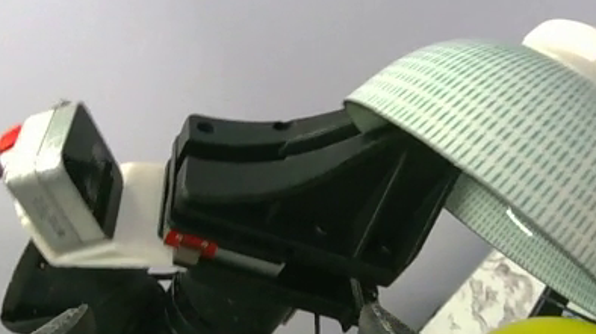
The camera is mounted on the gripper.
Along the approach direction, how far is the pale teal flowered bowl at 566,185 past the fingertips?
16 mm along the approach axis.
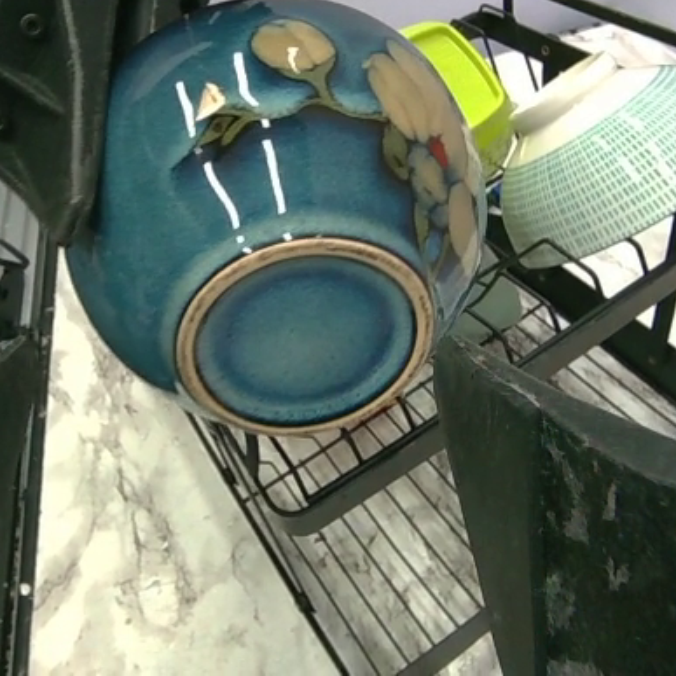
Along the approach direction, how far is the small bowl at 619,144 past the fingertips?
119 mm along the approach axis.
